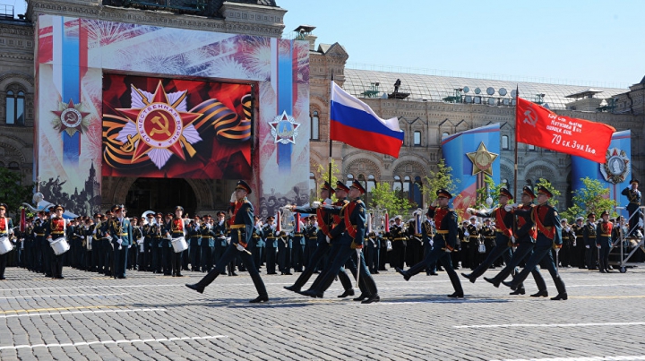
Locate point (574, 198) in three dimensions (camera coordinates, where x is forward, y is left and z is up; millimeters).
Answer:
(51750, -16403, -1165)

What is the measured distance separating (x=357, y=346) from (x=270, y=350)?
96 cm

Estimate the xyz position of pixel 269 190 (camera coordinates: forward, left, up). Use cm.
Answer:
(3941, 264, -49)

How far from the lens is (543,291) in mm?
14406

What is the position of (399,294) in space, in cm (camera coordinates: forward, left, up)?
(1470, -142, -210)

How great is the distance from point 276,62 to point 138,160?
8.42 metres

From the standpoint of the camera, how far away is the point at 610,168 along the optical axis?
54.0m

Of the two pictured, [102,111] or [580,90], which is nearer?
[102,111]

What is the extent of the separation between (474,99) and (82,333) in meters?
48.0

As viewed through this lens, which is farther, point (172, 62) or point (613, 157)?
point (613, 157)

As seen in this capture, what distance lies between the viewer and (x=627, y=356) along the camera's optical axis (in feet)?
26.4

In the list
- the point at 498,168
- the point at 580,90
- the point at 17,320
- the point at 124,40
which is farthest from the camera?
the point at 580,90

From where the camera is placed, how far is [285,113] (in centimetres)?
3984

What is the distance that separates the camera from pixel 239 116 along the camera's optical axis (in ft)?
131

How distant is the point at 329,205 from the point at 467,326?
4.20 meters

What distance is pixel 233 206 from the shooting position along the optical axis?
13188 mm

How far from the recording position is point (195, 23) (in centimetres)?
4162

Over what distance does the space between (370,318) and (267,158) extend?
29.0m

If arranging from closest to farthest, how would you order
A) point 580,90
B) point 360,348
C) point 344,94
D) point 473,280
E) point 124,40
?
point 360,348 → point 473,280 → point 344,94 → point 124,40 → point 580,90

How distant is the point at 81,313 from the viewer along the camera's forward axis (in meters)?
11.1

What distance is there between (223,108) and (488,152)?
19.4m

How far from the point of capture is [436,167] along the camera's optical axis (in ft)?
172

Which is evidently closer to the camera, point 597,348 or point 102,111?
point 597,348
